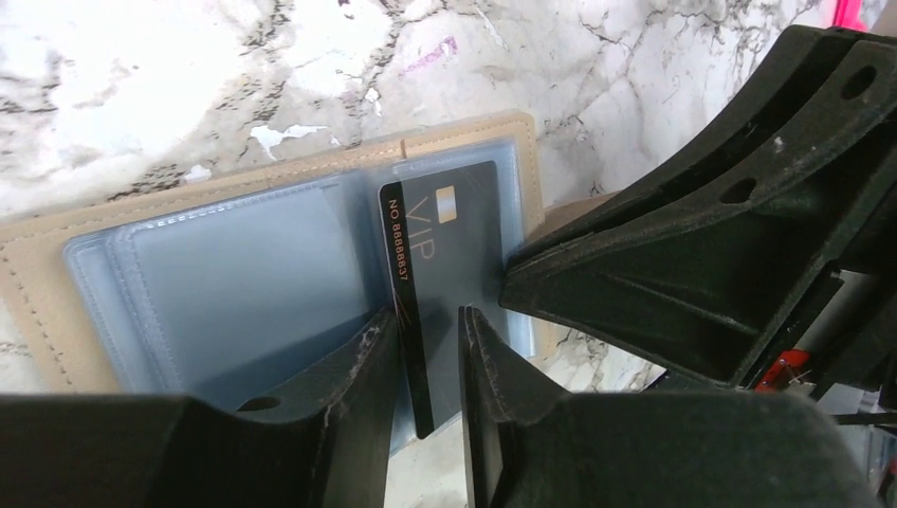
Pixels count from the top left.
Query: How much do the fingers need to go left or right to get in line with the tan card holder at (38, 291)? A rough figure will do.
Result: left 8 centimetres
Query: How far are the gripper fingertips from the grey credit card? A rough figure will do.
Result: about 4 centimetres
